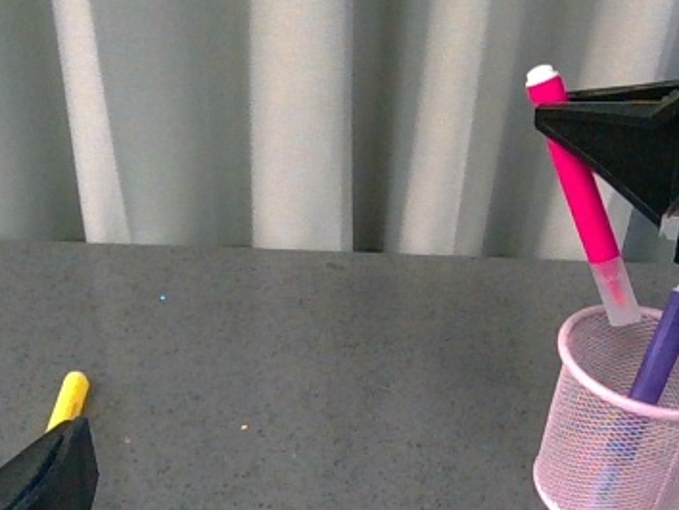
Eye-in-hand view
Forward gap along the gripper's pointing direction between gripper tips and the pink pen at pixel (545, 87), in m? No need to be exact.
0.22 metres from the fingertips.
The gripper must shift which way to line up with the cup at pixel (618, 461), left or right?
Going by the photo, right.
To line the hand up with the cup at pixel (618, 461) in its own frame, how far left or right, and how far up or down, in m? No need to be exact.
It's 0.13 metres right and 0.19 metres down in the gripper's frame.
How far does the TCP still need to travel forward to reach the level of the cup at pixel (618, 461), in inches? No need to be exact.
Around 8 inches forward.
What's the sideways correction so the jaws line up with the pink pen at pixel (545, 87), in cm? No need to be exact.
Roughly 8 centimetres right.
